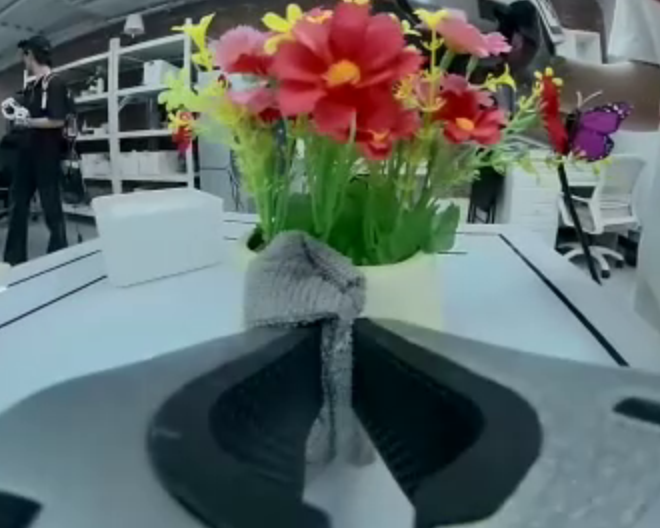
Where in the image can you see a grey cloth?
(305, 283)

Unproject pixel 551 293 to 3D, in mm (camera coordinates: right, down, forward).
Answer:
(199, 37, 248)

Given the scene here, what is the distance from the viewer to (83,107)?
268.3cm

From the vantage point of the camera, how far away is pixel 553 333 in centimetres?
19.6

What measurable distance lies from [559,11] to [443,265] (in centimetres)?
344.6

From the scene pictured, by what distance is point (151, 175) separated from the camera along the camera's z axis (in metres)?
2.570

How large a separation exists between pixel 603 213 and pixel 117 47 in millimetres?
4522

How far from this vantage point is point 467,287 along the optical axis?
27.3 centimetres

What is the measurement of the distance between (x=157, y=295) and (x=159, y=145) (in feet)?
11.631

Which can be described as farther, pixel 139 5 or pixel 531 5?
pixel 139 5

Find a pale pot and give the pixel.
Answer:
(419, 291)

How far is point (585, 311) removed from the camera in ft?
0.694

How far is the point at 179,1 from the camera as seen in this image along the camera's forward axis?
2.302 m

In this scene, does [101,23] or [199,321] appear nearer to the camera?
[199,321]

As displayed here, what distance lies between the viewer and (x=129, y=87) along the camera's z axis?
2721 millimetres

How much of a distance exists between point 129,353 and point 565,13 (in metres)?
3.734

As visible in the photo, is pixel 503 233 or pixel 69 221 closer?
pixel 503 233

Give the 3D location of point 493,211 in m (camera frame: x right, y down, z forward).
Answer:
(1.360, -0.384, 2.325)

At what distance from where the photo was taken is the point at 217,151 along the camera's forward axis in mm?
2378
